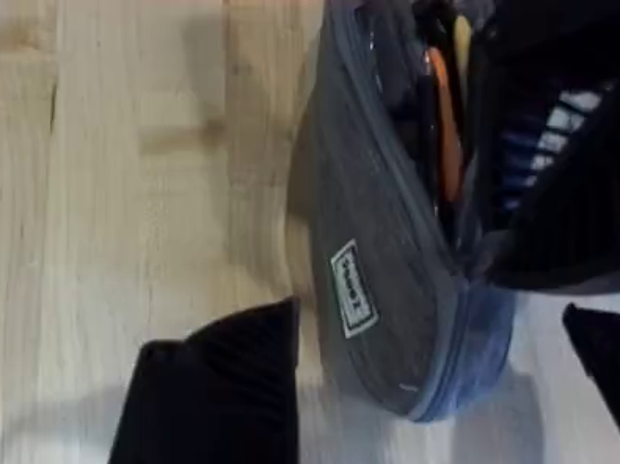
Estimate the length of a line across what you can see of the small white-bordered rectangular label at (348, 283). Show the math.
Actual span ≈ 3.6 cm
Opposite edges: (338, 251), (363, 330)
Span in the image = √((363 - 338)² + (330 - 251)²) = 83 px
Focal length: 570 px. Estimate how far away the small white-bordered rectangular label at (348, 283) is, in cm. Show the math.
Depth = focal length × actual span / span in the image = 570 × 3.6 / 83 = 24.7 cm
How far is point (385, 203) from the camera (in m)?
0.224
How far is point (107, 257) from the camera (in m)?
0.290
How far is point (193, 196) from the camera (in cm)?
30.6
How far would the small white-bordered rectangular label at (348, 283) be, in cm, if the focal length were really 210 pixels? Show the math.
Depth = focal length × actual span / span in the image = 210 × 3.6 / 83 = 9.1 cm
